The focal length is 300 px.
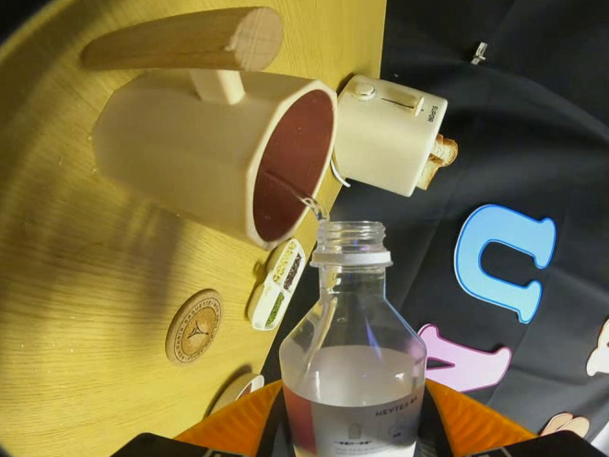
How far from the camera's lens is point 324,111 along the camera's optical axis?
0.126 m

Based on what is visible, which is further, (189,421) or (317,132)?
(189,421)

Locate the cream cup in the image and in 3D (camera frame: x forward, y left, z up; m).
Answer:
(205,156), at (0.085, 0.030, 0.025)

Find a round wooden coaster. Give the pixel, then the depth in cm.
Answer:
(193,326), 25.0 cm

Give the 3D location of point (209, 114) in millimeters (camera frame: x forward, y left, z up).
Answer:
(83, 30, 40)

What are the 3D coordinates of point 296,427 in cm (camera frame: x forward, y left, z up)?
(9.8, 0.8, -9.1)

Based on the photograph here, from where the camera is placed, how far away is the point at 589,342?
0.545 m

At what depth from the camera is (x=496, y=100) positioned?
31.30 inches

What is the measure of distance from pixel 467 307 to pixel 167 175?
760 millimetres

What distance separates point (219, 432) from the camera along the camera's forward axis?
8.2 cm

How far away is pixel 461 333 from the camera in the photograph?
2.097ft

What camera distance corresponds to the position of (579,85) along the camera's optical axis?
625mm

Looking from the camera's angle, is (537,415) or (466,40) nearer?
(537,415)

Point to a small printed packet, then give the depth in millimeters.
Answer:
[278,283], 412 millimeters

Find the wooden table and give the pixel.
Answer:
(40, 280)

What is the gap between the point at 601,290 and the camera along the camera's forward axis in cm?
57.8

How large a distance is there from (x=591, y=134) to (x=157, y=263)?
1369 mm

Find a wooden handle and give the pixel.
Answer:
(186, 41)

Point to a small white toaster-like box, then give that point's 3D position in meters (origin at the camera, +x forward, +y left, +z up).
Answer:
[388, 134], at (0.390, -0.110, 0.153)

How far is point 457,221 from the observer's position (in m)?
0.717

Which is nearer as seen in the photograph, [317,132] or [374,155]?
[317,132]

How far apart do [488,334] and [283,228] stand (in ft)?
2.463
